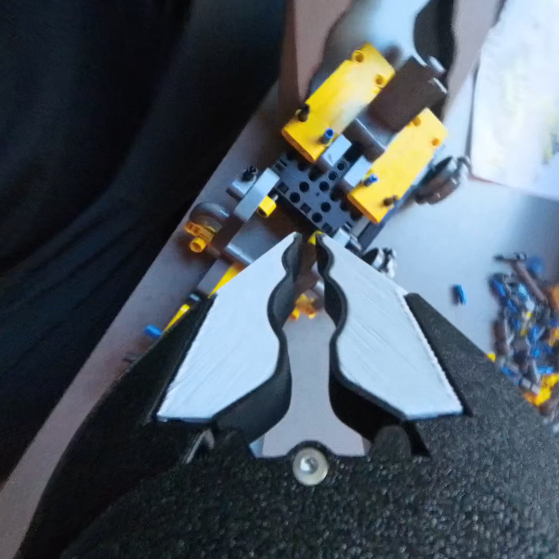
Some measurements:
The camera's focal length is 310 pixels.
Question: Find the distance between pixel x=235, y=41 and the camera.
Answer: 24.5 cm

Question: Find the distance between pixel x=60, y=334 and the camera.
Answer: 25.2 cm

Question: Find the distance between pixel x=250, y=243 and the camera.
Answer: 18.9 cm

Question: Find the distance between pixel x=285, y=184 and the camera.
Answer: 16.4 cm

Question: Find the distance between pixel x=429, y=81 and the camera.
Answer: 13.3 cm

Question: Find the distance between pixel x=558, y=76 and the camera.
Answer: 22.7 cm

